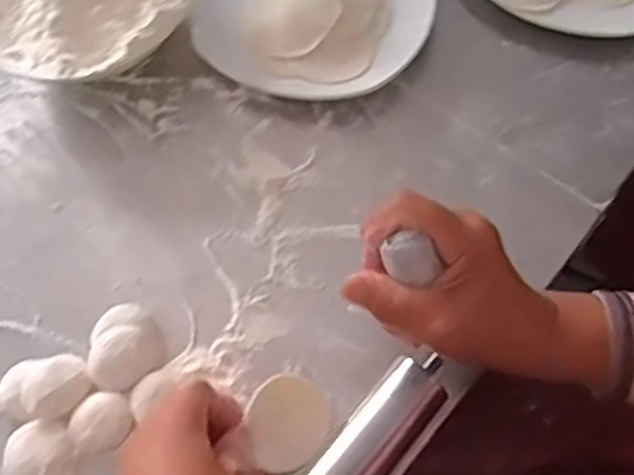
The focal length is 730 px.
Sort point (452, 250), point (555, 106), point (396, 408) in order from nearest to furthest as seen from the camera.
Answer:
point (452, 250) < point (396, 408) < point (555, 106)

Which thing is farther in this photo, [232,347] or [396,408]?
[232,347]

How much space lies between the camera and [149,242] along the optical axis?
503 mm

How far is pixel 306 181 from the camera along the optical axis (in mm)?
524

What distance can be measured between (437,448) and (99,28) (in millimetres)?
382

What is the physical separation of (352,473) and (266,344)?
98mm

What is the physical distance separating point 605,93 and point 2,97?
461mm

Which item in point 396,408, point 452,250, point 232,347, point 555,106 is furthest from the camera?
point 555,106

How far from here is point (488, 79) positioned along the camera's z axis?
1.808 ft

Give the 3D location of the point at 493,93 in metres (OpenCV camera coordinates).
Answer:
(0.132, -0.107, 0.543)

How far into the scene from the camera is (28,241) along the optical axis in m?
0.514

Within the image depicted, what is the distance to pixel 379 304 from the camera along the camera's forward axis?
376mm

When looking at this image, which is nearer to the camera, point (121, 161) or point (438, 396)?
point (438, 396)

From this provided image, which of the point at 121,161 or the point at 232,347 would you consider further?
the point at 121,161

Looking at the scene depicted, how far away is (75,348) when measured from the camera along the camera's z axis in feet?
1.555

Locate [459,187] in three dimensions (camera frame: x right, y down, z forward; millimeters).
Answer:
(101, -36, 519)

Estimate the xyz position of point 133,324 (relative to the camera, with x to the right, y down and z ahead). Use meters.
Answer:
(-0.115, 0.054, 0.462)

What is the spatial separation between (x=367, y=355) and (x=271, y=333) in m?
0.062

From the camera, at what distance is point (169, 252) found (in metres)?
0.500

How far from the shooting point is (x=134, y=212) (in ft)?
1.687

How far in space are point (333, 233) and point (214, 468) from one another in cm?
19.4

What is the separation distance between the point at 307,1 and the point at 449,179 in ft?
0.587

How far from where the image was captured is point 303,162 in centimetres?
52.9
